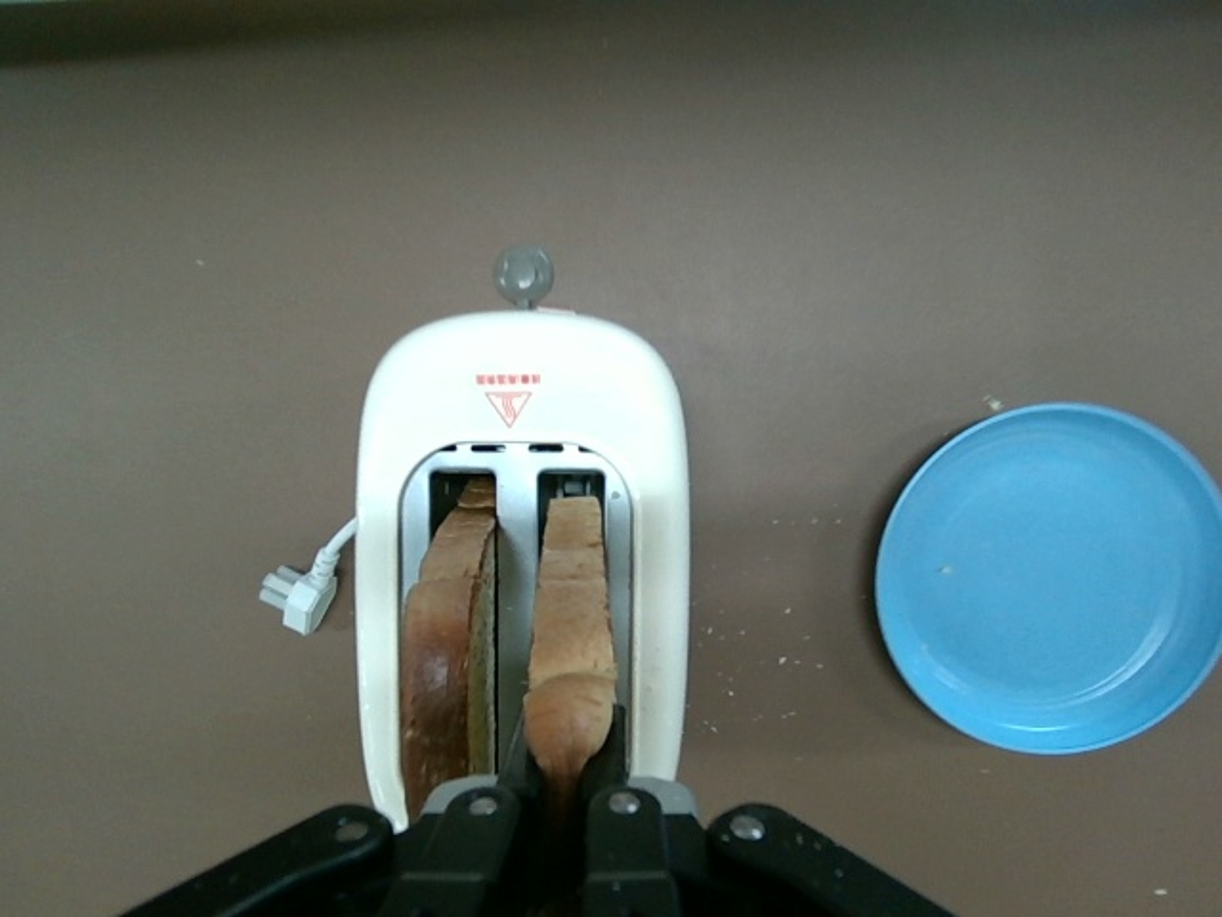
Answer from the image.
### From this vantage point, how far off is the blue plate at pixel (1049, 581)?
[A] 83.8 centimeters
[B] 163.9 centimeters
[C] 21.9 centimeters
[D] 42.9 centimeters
[D] 42.9 centimeters

